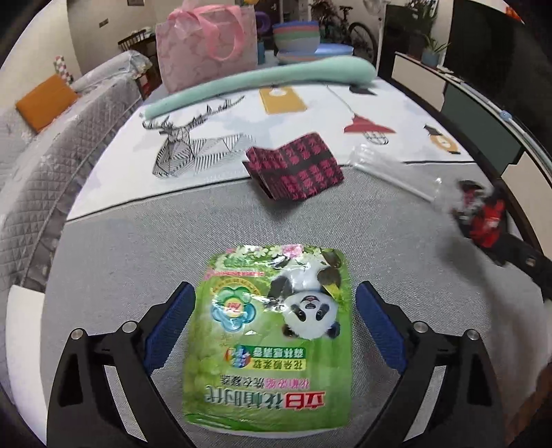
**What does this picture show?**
A gripper's two dark fingers reach over a grey and white table towards a green panda pouch, with a few wrappers and a pink bag farther back.

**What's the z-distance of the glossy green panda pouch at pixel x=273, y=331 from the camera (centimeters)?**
Approximately 10.0 cm.

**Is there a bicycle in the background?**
Yes, near the top.

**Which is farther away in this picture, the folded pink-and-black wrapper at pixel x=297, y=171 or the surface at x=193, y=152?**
The surface at x=193, y=152.

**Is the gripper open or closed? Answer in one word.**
Open

